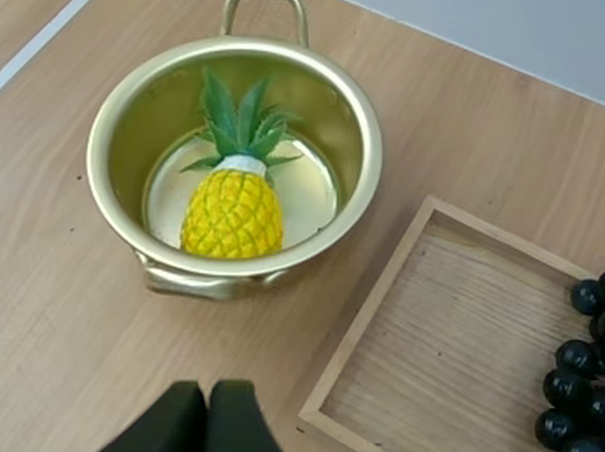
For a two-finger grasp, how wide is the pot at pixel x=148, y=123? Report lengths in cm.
Probably around 16.4cm.
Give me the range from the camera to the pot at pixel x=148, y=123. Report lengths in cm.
Its depth is about 42.8cm.
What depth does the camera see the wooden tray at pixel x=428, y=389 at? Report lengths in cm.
37.9cm from the camera.
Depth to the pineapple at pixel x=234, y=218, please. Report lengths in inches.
Close to 14.9in.
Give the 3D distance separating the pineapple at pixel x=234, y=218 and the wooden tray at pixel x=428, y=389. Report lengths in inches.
The distance is about 5.7in.
